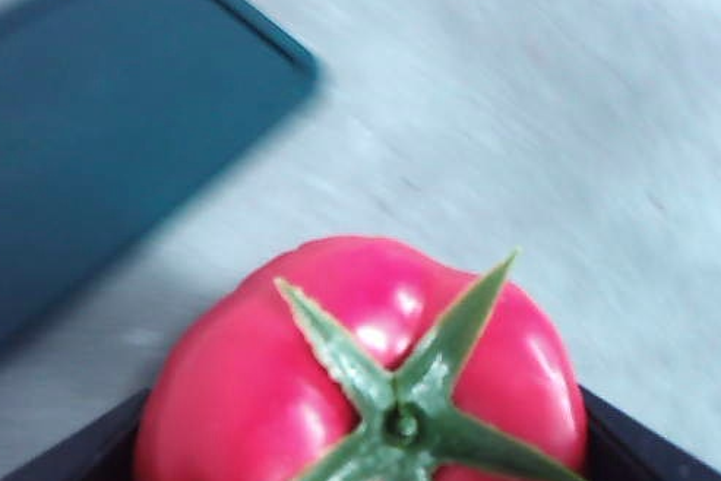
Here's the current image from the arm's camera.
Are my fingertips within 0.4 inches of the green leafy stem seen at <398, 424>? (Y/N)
N
